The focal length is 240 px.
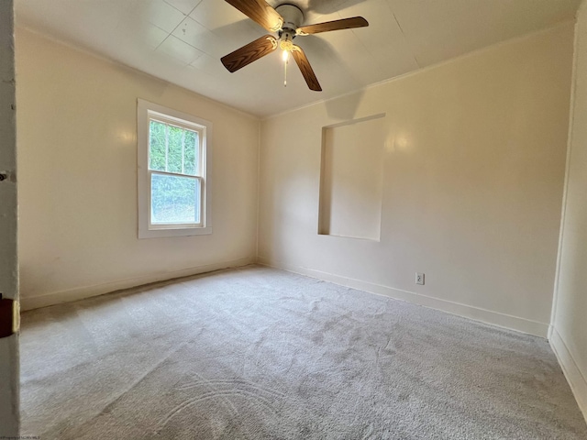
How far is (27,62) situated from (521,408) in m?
4.55

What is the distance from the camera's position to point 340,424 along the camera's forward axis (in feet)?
3.79

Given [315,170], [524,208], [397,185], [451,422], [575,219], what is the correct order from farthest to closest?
[315,170]
[397,185]
[524,208]
[575,219]
[451,422]

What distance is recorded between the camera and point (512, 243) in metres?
2.16

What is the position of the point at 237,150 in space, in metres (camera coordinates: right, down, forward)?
(-0.95, -1.17, 4.01)

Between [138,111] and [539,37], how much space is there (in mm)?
4066

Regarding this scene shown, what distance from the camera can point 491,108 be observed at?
2244 mm

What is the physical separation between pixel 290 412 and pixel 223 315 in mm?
1238

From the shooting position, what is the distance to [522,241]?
6.95 feet

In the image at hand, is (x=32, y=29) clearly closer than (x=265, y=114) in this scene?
Yes

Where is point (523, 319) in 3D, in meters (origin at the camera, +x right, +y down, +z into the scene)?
(2.05, 0.89, 2.11)

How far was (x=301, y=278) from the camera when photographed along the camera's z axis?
11.7ft

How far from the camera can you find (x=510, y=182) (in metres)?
2.17

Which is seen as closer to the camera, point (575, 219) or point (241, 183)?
point (575, 219)

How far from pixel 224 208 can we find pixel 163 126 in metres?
1.41

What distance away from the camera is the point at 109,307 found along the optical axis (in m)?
2.36

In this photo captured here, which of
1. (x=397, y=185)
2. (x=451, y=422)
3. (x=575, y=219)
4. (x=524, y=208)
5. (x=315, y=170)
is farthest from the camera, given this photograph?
(x=315, y=170)

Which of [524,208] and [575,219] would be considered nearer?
[575,219]

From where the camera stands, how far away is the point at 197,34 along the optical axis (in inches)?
85.8

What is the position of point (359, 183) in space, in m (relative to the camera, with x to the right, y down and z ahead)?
(0.91, -0.50, 3.28)

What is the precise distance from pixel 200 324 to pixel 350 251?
2.04 meters

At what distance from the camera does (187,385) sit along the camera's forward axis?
137 centimetres

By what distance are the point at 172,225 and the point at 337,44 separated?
9.67ft
